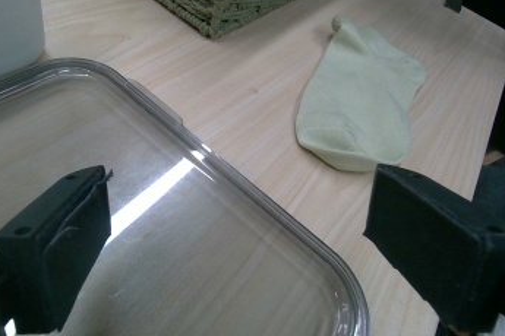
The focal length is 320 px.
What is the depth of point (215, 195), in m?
0.157
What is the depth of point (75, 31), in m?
0.201
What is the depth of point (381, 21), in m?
0.323
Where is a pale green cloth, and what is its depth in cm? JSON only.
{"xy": [353, 126], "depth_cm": 21.5}
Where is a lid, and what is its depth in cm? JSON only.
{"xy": [212, 266], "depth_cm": 13.6}
